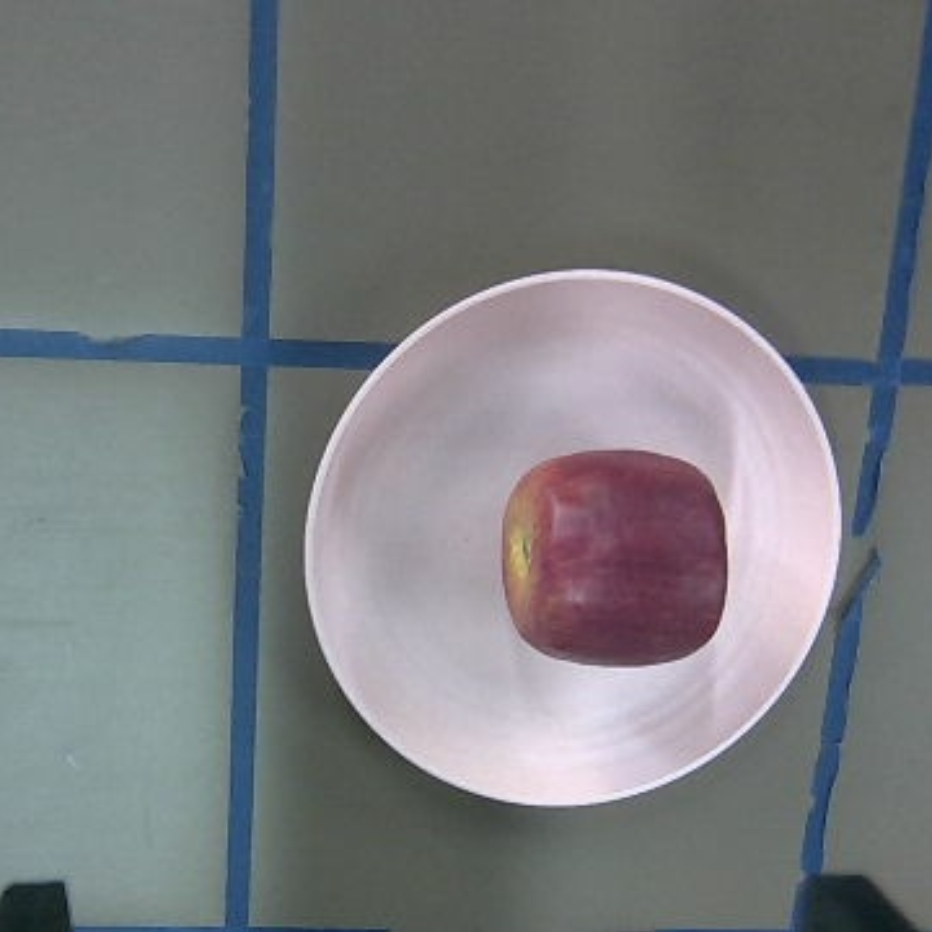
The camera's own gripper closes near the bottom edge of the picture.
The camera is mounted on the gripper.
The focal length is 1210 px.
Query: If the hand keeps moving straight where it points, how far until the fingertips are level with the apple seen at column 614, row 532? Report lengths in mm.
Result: 238 millimetres.
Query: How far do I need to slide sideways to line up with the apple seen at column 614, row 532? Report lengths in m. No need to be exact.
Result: Right: 0.07 metres.
